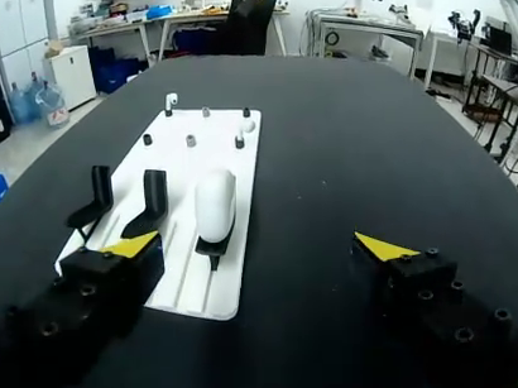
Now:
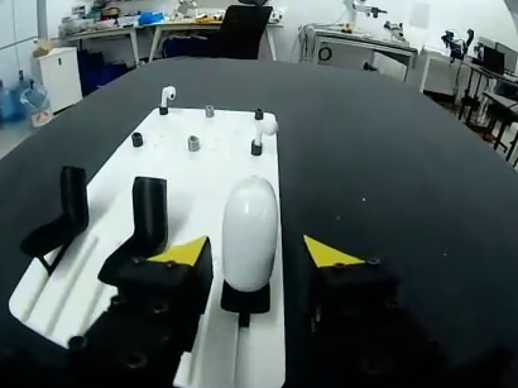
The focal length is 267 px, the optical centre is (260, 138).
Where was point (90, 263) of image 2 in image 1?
[114, 231]
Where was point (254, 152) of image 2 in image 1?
[237, 146]
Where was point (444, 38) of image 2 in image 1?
[450, 19]
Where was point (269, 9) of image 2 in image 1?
out of view
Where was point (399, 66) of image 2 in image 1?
[407, 48]
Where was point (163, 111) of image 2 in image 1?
[168, 114]
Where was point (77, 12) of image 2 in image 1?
[85, 10]
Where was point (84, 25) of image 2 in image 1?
[93, 23]
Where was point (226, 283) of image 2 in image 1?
[200, 237]
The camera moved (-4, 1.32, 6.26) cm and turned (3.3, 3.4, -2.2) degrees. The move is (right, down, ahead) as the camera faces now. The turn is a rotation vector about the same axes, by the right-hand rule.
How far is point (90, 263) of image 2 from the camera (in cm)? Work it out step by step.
Same point in image 1: (114, 231)
Lens distortion: too large to triangulate
Depth by eye: about 12.4 cm
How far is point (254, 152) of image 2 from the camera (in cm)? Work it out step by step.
Same point in image 1: (237, 146)
Lens distortion: small
Without the rotation = (237, 146) rotated by (-3.3, -3.4, 2.2) degrees = (220, 160)
Shift in x = 220 - 254 = -34 px
Pixels from centre = 220 - 260 = -40 px
Depth = (focal length * move right - pixels from centre * move ahead) / shift = (267 * (-4) - (-40) * 6.26) / (-34) = (-1068 - (-250.4)) / (-34) = -817.6 / (-34) = 24.0 cm
